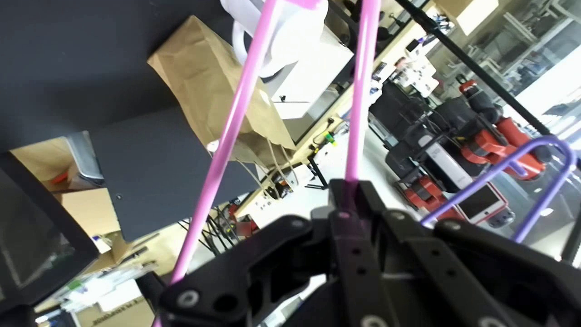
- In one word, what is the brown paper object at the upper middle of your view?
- Bag
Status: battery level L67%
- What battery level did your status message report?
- L67%
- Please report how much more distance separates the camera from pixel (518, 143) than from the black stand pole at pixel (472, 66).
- Roughly 1.28 m.
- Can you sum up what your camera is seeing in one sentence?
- My black gripper is in front of a cluttered indoor workspace, with pink and purple tubes, a brown paper bag and some red and black equipment in view.
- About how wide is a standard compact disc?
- About 12 centimetres
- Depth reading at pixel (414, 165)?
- 2.40 m or so.
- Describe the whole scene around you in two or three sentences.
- I'm in a busy indoor space that appears tilted from my camera's angle. Dark surfaces and a dark screen-like panel are on the left, with cables and assorted items in the middle. Red and black equipment stands on a pale floor to the right, near a bright area that looks like a window.
